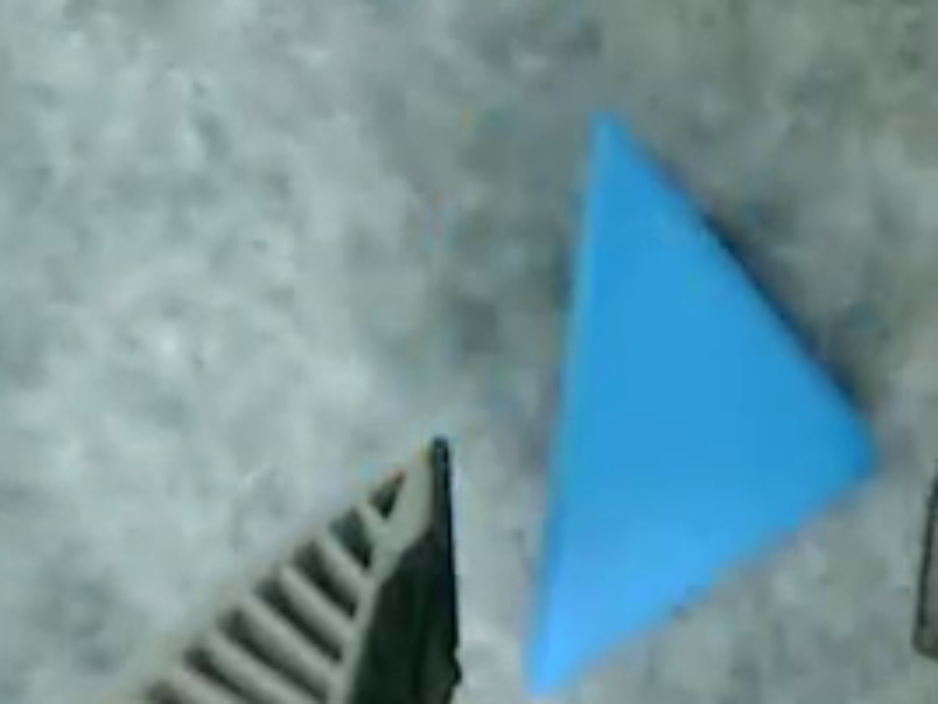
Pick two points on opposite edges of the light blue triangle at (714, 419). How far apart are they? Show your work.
Real span ≈ 2.5 cm
Edge pixels: (558, 401), (868, 438)
Apparent span = √((868 - 558)² + (438 - 401)²) = 312 px
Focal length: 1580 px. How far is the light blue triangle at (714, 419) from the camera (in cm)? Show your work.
Distance from the camera = focal length · real span / apparent span = 1580 · 2.5 / 312 = 12.7 cm
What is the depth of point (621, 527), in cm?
12.3
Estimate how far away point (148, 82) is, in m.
0.117
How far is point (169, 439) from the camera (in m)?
0.126
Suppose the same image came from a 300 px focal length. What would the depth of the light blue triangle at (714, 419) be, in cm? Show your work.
Distance from the camera = focal length · real span / apparent span = 300 · 2.5 / 312 = 2.4 cm
